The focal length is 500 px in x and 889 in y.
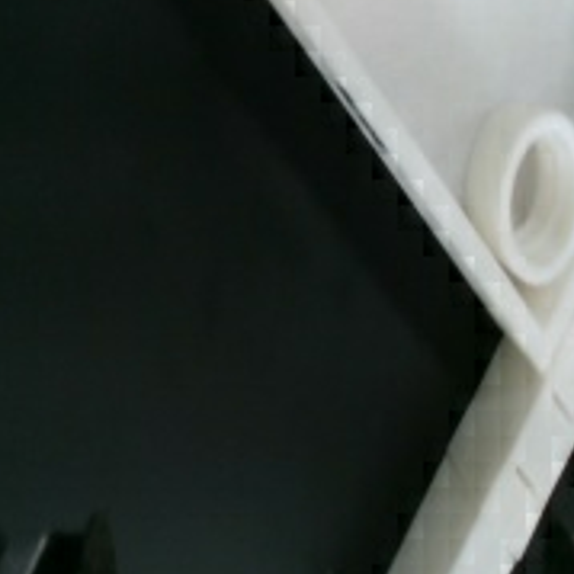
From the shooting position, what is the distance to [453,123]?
0.191 meters

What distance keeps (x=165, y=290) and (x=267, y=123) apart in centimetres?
5.1

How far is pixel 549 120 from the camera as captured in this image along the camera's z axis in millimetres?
170

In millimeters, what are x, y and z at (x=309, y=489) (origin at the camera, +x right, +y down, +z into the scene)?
(9, 47, 208)

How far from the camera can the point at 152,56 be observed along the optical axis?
177 millimetres

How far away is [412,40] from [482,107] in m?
0.032

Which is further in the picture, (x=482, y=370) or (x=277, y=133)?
(x=482, y=370)

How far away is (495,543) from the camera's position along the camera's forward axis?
0.189 metres

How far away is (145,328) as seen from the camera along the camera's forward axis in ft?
0.625

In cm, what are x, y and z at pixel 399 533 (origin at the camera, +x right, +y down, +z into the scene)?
(4.8, 6.0, 21.7)

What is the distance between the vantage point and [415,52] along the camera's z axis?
185mm

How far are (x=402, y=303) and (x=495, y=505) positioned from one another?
5.5cm

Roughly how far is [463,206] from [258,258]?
0.080 m

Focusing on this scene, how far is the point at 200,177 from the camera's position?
18.5 cm

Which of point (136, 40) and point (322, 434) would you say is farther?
point (322, 434)

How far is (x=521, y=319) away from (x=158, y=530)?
145 millimetres

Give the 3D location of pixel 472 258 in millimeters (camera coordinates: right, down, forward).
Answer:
(65, -6, 175)

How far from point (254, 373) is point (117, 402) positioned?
0.171ft

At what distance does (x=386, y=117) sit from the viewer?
0.163 metres

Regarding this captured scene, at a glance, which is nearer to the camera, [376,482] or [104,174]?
[104,174]

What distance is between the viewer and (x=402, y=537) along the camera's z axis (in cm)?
21.7
